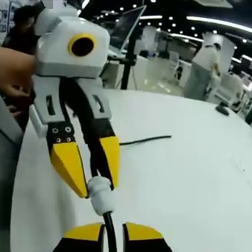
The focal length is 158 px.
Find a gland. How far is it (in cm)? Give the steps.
Location: (100, 195)
Endpoints: (89, 199), (112, 191)
Apparent span = √((112 - 89)² + (199 - 191)²) = 24 px
Physical span ≈ 1.9 cm
Distance from the camera = focal length · physical span / apparent span = 158 · 1.9 / 24 = 12.5 cm
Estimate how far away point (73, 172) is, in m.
0.121
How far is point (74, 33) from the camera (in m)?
0.116
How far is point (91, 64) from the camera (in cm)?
15.5
